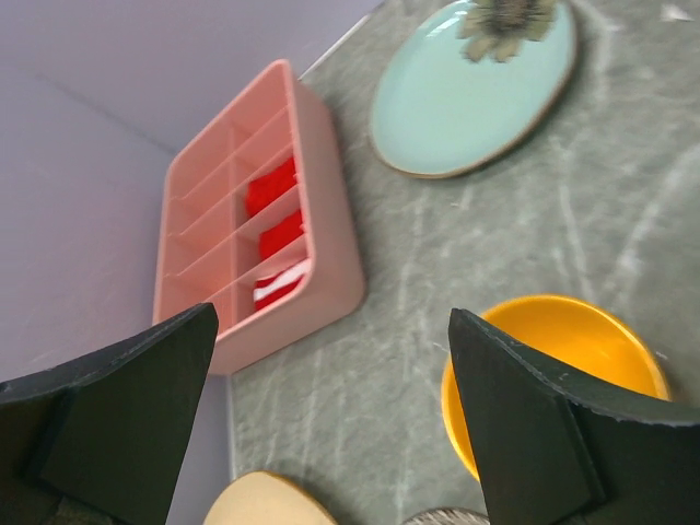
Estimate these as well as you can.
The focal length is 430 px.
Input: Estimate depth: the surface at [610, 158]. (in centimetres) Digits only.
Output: 29.7
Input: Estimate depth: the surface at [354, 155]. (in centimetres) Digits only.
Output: 47.5
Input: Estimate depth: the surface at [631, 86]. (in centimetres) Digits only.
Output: 30.4
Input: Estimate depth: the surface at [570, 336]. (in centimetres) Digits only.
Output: 24.9
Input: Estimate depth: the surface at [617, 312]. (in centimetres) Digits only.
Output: 26.4
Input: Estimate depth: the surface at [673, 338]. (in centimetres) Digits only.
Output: 24.2
